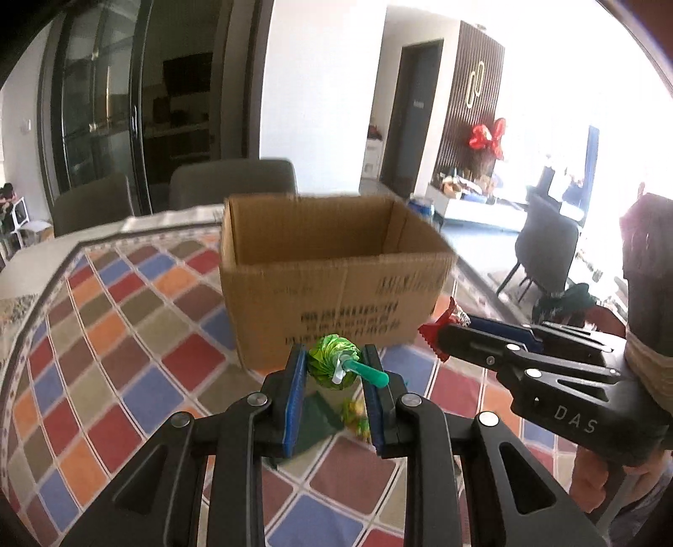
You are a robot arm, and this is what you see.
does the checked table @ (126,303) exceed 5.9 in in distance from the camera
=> yes
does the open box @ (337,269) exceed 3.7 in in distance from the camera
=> yes
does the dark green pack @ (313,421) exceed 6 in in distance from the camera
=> yes
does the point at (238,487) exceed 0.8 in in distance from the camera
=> yes
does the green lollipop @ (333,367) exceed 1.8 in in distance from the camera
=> yes
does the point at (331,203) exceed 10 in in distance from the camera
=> yes
